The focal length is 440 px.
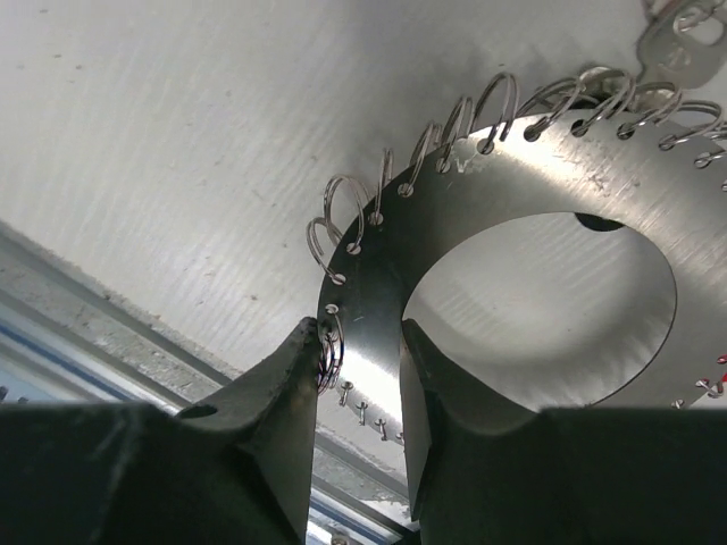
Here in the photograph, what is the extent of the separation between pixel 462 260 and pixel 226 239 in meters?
0.091

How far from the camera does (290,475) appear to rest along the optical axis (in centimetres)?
7.5

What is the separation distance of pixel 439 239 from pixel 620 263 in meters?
0.081

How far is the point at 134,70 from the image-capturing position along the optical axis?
5.59 inches

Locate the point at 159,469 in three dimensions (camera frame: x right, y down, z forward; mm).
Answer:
(-16, 15, 35)

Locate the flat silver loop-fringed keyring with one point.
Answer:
(544, 169)

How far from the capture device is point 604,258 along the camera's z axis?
0.161 meters

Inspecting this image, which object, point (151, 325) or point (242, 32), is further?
point (151, 325)

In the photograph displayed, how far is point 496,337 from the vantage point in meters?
0.184

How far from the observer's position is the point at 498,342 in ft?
0.606

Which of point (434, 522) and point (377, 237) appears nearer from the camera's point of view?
point (434, 522)

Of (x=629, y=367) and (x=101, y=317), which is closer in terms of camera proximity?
(x=629, y=367)

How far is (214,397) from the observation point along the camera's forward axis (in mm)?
82

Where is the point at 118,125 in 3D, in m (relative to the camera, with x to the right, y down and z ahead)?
(-0.085, -0.052, 0.151)

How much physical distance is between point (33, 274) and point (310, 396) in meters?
0.161

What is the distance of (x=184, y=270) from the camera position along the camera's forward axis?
7.07 inches

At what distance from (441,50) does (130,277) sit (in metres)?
0.148

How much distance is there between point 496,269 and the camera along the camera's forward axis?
0.168 m
